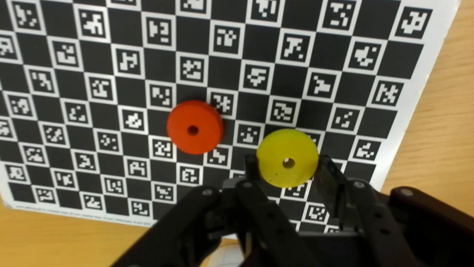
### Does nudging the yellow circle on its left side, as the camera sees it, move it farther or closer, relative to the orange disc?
farther

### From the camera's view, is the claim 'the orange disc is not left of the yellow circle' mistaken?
yes

